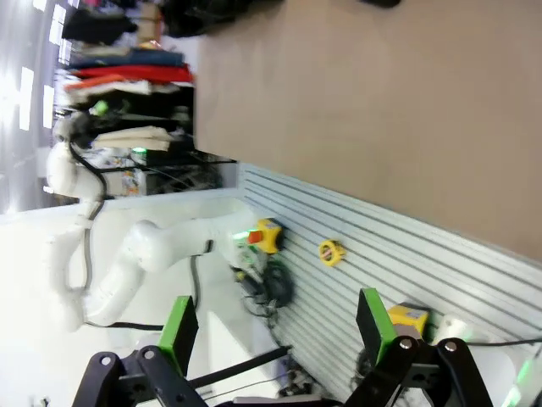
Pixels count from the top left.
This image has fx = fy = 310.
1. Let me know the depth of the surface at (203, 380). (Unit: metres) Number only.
0.57
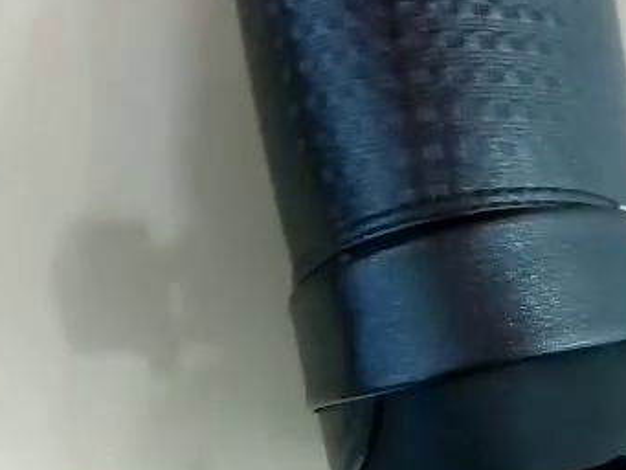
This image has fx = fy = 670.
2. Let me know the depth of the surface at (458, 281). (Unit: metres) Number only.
0.10
